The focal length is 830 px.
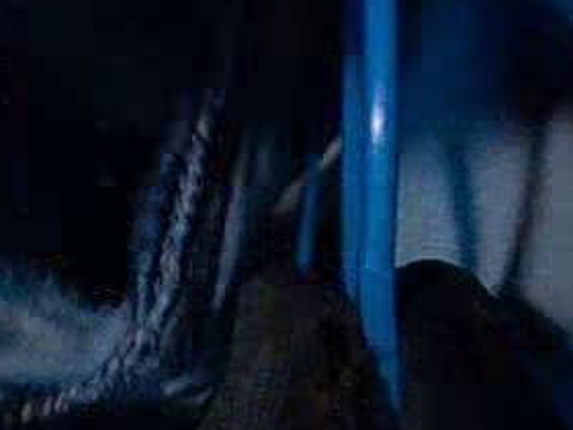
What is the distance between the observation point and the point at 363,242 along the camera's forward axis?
0.082 m

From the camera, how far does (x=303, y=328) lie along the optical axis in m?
0.076

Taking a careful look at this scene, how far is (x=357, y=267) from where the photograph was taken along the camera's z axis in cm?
8.4

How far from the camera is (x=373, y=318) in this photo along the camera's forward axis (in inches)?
3.12

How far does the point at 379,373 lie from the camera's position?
7.6 cm

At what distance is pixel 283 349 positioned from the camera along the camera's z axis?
7.4 centimetres

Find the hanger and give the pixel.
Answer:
(377, 117)

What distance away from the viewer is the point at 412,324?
0.262 ft
